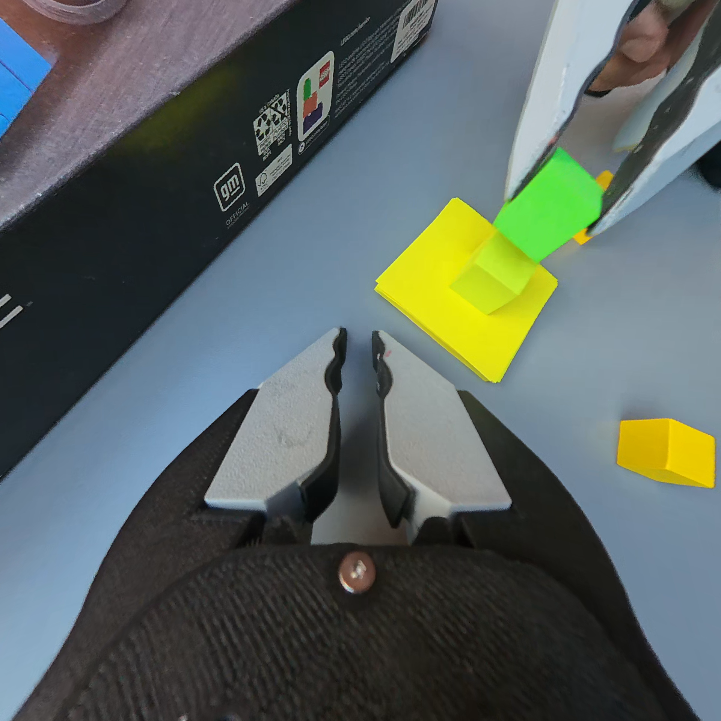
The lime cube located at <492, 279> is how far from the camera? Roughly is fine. 14 cm
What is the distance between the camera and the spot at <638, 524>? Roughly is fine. 16 cm
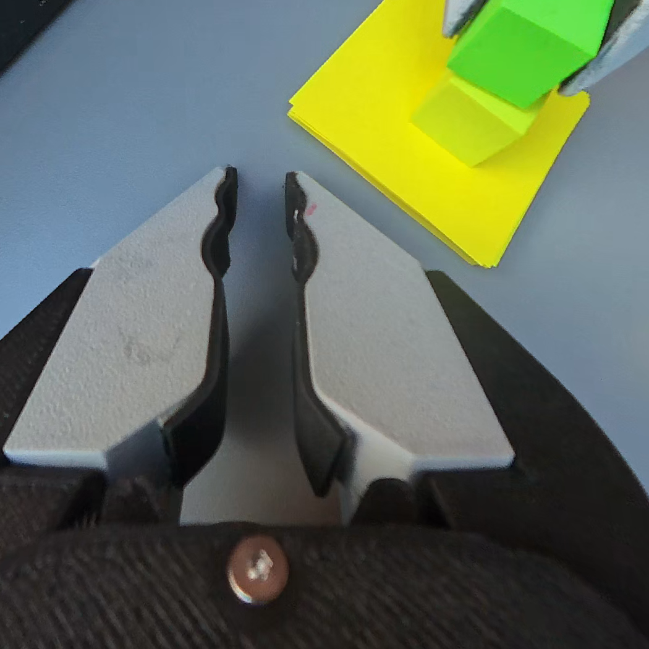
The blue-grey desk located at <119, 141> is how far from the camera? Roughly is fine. 14 cm
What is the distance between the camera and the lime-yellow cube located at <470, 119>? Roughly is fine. 14 cm
